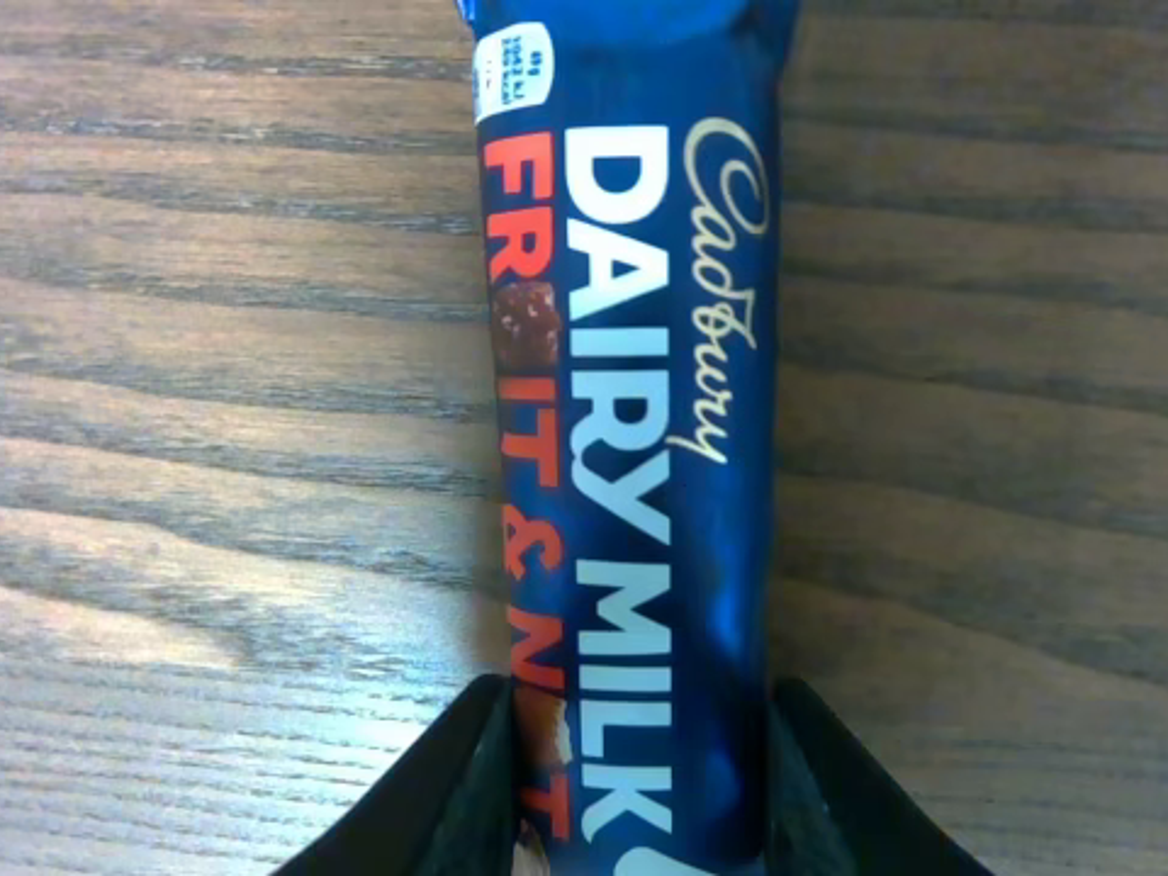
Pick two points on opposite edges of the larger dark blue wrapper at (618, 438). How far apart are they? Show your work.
Actual size ≈ 2.8 cm
Edge pixels: (502, 438), (770, 438)
Size in the image = 770 - 502 = 268 px
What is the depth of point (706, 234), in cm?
7.7
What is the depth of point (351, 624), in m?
0.106
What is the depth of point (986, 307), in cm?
9.3
